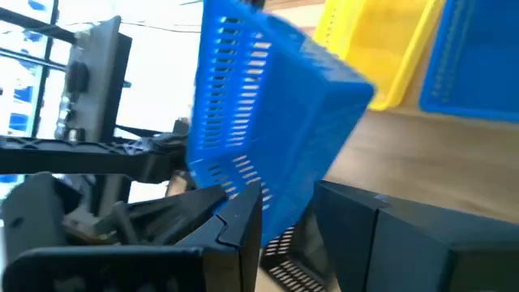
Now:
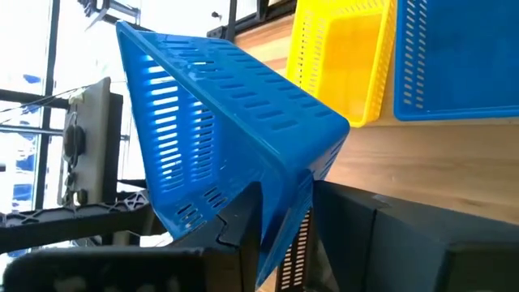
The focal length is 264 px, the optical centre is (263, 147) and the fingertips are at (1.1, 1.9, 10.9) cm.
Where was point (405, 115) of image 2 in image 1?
[430, 105]
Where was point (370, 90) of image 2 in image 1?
[399, 73]
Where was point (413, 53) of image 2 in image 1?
[451, 43]
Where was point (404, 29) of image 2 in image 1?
[450, 13]
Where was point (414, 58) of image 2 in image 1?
[452, 49]
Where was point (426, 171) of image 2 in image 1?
[430, 166]
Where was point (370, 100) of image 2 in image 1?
[397, 84]
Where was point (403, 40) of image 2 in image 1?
[447, 25]
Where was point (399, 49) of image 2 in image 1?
[441, 34]
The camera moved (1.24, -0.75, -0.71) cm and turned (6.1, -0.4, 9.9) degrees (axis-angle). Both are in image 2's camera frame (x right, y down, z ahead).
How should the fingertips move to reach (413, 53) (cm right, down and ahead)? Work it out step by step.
Same point in image 1: (451, 43)
Lens distortion: small, but the point shifts too little to triangulate reliably
Depth by eye ≈ 27.4 cm
Right of the camera ≈ 15.8 cm
Down from the camera ≈ -9.8 cm
Offset = (right, down, depth) - fingertips = (15.8, -9.8, 27.4) - (1.1, 1.9, 10.9) = (14.7, -11.7, 16.5) cm
If I closed now, would that point be between the fingertips? no
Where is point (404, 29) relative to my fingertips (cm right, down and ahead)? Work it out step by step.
Same point in image 1: (450, 13)
Lens distortion: small
Corrected for the turn = (450, 13) rotated by (-6.1, 0.4, -9.9) degrees = (421, 18)
Disparity in x = 421 - 404 = 17 px
Pixels from centre = 421 - 263 = 158 px
Depth = (focal length * move right - pixels from centre * move ahead) / disparity = (264 * 1.24 - 158 * (-0.71)) / 17 = (327.36 - (-112.18)) / 17 = 439.54 / 17 = 25.9 cm
Right of the camera ≈ 14.1 cm
Down from the camera ≈ -11.6 cm
Offset = (right, down, depth) - fingertips = (14.1, -11.6, 25.9) - (1.1, 1.9, 10.9) = (13.0, -13.5, 15.0) cm
If I closed now, would that point be between the fingertips? no
